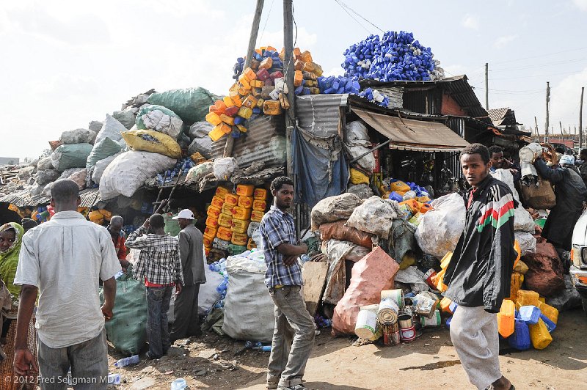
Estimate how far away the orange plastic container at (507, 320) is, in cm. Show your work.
Edges: (507, 299), (504, 337)
Physical size: about 38.0 cm
Size in pixels = sqrt((507 - 504)^2 + (337 - 299)^2) = 38 px
Focal length: about 420 px
Depth = focal length * physical size / size in pixels = 420 * 38.0 / 38 = 420.0 cm
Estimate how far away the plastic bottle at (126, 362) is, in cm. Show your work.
Edges: (115, 365), (139, 358)
Physical size: about 32.0 cm
Size in pixels = sqrt((139 - 115)^2 + (365 - 358)^2) = 25 px
Depth = focal length * physical size / size in pixels = 420 * 32.0 / 25 = 537.6 cm
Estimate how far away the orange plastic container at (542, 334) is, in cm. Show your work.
Edges: (531, 324), (544, 349)
Physical size: about 27.3 cm
Size in pixels = sqrt((544 - 531)^2 + (349 - 324)^2) = 28 px
Depth = focal length * physical size / size in pixels = 420 * 27.3 / 28 = 409.5 cm
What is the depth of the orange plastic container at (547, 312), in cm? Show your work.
Edges: (538, 302), (558, 318)
Physical size: about 27.9 cm
Size in pixels = sqrt((558 - 538)^2 + (318 - 302)^2) = 26 px
Depth = focal length * physical size / size in pixels = 420 * 27.9 / 26 = 450.7 cm
